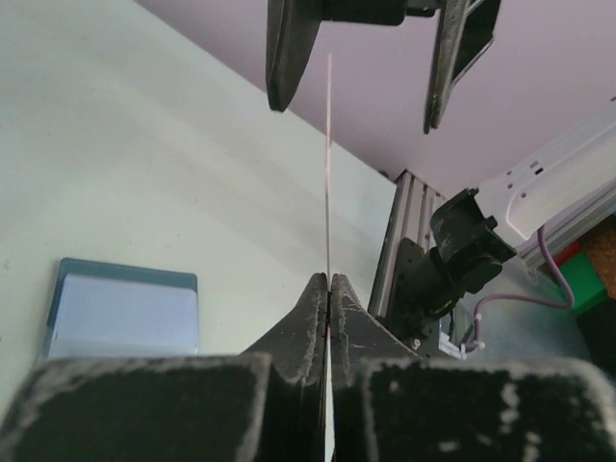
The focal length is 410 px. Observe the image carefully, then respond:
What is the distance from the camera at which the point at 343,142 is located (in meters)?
0.769

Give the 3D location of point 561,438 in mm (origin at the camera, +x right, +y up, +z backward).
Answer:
(18, -15, -28)

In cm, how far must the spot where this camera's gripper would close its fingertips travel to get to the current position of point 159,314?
21.9

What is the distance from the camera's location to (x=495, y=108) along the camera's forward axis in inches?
26.14

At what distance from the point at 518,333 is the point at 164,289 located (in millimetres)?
507

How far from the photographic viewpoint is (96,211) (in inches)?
14.71

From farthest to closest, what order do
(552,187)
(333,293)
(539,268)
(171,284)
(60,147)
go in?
1. (539,268)
2. (60,147)
3. (552,187)
4. (171,284)
5. (333,293)

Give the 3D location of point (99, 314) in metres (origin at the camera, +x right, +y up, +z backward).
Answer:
(-0.147, -0.059, -0.302)

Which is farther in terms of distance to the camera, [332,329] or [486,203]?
[486,203]

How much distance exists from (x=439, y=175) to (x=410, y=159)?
0.206 ft

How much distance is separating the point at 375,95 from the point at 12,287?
1.920 feet

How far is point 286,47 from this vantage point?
13.7 centimetres

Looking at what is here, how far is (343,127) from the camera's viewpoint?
0.751 m

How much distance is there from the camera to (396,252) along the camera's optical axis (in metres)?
0.565

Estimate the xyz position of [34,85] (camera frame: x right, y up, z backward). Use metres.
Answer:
(-0.277, 0.148, -0.436)

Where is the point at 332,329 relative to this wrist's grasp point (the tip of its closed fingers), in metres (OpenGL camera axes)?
(-0.002, -0.004, 0.055)

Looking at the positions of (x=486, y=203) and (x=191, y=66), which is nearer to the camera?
(x=486, y=203)

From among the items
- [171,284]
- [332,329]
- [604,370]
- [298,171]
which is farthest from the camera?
[604,370]

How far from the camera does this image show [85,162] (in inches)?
15.89

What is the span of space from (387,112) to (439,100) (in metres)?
0.618

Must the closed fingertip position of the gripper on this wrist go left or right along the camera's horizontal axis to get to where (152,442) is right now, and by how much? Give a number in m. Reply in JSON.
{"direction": "left", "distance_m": 0.019}

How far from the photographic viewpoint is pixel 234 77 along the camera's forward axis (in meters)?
0.667

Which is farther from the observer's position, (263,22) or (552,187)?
(263,22)

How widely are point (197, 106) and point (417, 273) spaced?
1.178ft

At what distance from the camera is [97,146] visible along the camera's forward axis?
424mm

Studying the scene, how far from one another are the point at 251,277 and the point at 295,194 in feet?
0.533

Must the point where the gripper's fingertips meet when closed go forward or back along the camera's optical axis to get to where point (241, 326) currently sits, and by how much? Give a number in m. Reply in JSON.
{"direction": "forward", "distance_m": 0.221}
